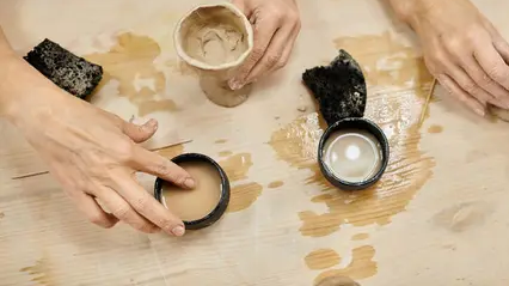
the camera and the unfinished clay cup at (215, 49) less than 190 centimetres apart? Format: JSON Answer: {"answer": true}
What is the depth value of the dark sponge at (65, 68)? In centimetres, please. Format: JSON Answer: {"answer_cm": 94.7}
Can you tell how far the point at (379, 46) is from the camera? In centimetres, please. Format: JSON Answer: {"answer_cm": 100.9}
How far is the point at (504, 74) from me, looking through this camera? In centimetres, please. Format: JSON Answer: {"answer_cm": 96.0}
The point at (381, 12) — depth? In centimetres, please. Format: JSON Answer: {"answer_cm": 102.5}
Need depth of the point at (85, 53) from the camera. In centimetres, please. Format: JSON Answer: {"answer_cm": 98.3}
